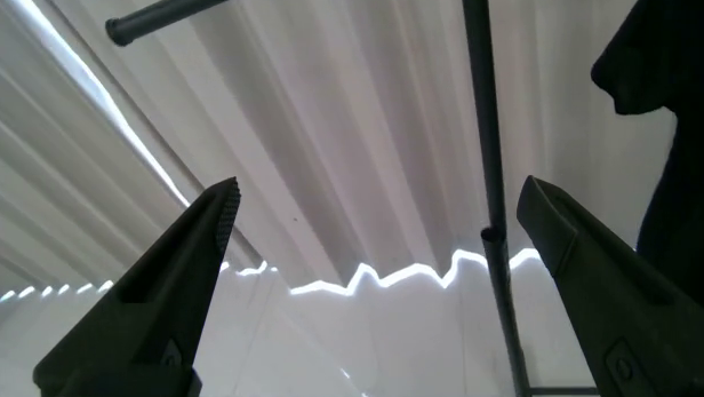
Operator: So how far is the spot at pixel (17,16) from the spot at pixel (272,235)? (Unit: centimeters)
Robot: 97.1 centimeters.
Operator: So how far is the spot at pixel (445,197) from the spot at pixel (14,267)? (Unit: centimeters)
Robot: 221.2 centimeters.
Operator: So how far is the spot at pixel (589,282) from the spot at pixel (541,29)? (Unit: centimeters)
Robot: 79.2 centimeters.
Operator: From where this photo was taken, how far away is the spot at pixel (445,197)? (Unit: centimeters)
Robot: 120.6 centimeters.
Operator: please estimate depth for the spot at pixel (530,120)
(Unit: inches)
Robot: 37.7 inches.
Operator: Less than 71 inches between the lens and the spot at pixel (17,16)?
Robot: Yes.
